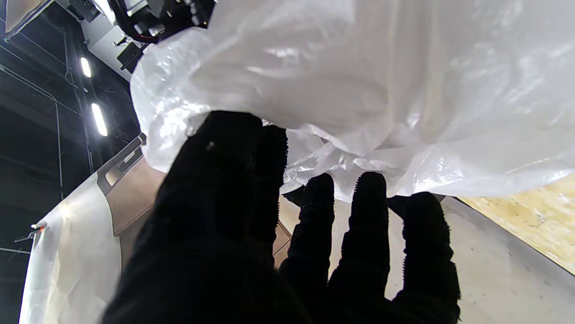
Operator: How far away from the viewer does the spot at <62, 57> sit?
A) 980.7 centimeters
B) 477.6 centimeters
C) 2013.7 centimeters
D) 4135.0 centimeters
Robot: B) 477.6 centimeters
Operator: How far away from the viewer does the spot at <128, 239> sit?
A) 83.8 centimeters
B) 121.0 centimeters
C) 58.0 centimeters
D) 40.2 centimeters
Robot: A) 83.8 centimeters
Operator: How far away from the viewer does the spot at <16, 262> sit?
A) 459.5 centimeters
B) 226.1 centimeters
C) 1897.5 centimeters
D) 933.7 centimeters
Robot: B) 226.1 centimeters
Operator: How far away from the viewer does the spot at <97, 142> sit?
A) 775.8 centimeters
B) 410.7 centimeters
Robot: B) 410.7 centimeters
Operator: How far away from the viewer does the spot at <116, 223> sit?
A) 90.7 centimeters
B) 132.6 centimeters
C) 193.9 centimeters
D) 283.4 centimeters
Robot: A) 90.7 centimeters
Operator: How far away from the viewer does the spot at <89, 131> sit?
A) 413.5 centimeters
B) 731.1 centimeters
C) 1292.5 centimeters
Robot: A) 413.5 centimeters
